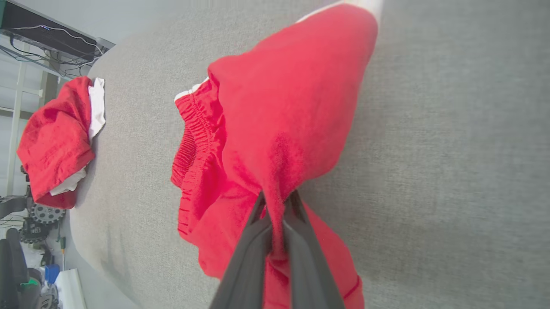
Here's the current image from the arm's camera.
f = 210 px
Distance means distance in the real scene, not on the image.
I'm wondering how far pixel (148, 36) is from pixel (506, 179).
I'd say 49.0 centimetres.
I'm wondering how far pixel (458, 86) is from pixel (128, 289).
I'd say 43.6 centimetres.
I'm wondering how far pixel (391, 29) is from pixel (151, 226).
I'd say 32.9 centimetres.
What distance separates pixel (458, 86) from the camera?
I'd say 13.4 centimetres.
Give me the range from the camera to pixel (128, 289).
The camera is 29.5 centimetres from pixel (128, 289).
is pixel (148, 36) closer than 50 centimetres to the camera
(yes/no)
yes
